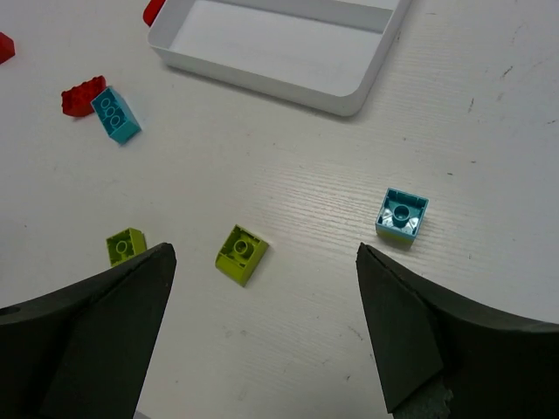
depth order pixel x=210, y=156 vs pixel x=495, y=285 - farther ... pixel x=210, y=156
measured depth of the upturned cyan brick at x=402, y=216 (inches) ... 10.8
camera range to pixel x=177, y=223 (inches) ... 14.4
